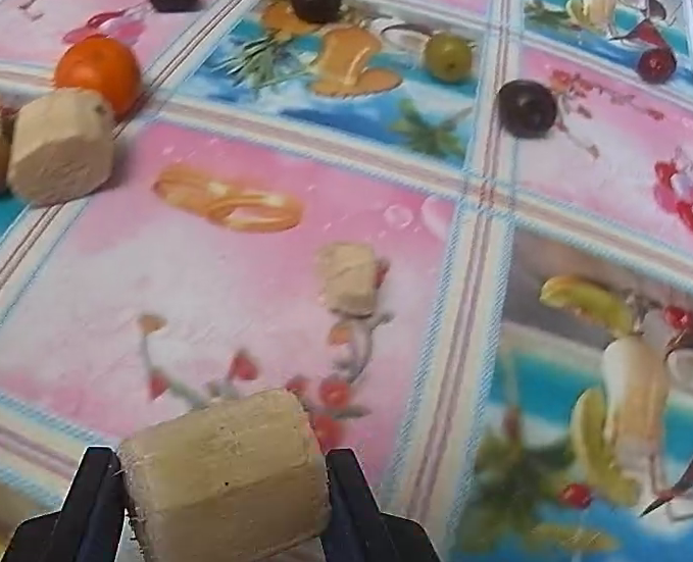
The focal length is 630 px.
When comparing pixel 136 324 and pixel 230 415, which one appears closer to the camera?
pixel 230 415

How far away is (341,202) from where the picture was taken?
0.22 meters

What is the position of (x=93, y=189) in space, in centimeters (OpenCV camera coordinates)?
(-8.7, -3.3, 20.5)

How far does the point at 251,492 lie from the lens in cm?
9.9

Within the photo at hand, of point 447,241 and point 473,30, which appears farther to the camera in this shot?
point 473,30

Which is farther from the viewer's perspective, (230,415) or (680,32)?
(680,32)

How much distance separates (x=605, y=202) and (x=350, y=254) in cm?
12.0

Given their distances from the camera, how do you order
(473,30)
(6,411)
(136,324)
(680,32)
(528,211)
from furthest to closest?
(680,32) → (473,30) → (528,211) → (136,324) → (6,411)

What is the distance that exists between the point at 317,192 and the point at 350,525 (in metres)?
0.15

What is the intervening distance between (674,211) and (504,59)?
0.12m

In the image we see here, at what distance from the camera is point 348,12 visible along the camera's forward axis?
31.8 cm

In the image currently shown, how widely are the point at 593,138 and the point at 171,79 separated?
195 mm

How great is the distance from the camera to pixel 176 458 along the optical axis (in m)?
0.10

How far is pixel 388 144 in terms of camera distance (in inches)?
9.74

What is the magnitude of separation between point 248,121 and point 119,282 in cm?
9.1

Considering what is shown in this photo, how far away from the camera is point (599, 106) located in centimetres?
29.6

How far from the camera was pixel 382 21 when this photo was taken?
31.6cm

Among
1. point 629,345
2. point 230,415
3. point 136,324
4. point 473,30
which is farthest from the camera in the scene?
point 473,30

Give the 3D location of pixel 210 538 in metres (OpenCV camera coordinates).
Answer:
(-0.022, 0.043, 0.098)

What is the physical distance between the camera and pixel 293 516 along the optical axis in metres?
0.10

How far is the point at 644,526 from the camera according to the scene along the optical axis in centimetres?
16.1

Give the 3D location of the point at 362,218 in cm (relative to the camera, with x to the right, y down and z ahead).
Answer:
(0.6, -2.2, 21.9)

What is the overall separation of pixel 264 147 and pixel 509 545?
0.16m
